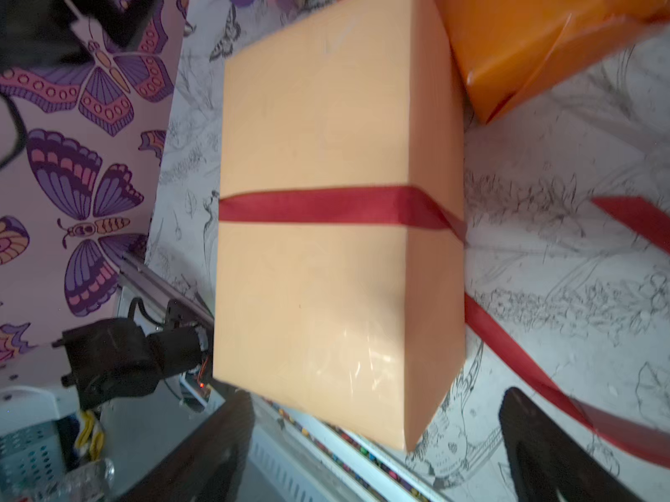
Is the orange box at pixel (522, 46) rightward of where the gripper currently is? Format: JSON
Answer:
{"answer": true}
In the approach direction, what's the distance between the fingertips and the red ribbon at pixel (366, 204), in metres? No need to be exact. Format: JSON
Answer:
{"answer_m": 0.08}
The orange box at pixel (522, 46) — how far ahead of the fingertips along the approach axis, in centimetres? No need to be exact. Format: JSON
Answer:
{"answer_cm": 14}
